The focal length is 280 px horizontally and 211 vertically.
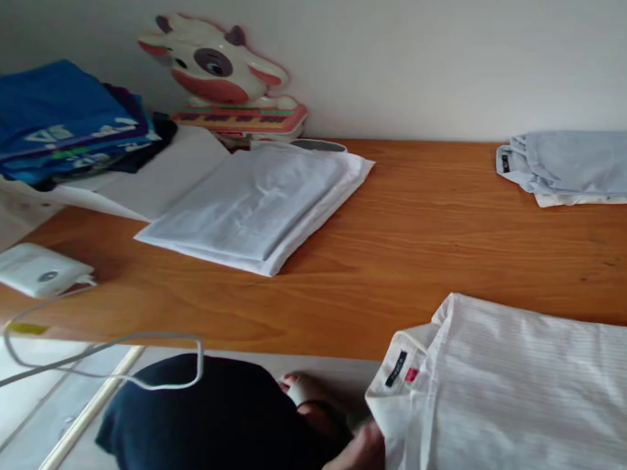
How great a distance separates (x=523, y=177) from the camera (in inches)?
17.23

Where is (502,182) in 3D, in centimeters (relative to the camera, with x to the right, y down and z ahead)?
(36.9, -13.8, 47.8)

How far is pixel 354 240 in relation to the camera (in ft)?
1.648

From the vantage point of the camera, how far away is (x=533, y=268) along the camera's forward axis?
0.361 metres

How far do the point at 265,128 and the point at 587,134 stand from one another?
0.699 metres

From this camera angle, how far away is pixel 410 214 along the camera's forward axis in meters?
0.499

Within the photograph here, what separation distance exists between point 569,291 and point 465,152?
1.462 ft

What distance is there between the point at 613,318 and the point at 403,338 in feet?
0.995

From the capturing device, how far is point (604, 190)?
0.352 meters

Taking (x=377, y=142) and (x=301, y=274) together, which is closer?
(x=301, y=274)

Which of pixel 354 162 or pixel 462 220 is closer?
pixel 462 220

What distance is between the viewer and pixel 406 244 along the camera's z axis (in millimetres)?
466

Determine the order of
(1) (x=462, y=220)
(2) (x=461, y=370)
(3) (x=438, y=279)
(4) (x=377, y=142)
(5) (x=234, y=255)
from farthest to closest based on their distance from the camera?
(4) (x=377, y=142) → (5) (x=234, y=255) → (1) (x=462, y=220) → (3) (x=438, y=279) → (2) (x=461, y=370)

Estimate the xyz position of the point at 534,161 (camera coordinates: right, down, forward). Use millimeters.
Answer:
(429, -196, 444)

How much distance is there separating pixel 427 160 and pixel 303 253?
37.1 centimetres

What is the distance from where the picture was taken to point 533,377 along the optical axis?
27.1cm

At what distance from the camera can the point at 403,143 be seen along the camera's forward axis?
0.652 m

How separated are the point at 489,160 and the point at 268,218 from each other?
0.483 metres

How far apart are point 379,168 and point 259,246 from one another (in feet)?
1.024

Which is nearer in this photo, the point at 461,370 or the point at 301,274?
the point at 461,370

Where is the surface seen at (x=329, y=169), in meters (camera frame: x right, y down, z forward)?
(0.028, -0.174, 0.585)

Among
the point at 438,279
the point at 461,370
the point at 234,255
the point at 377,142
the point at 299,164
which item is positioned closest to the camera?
the point at 461,370

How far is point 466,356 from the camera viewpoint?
30.9 cm
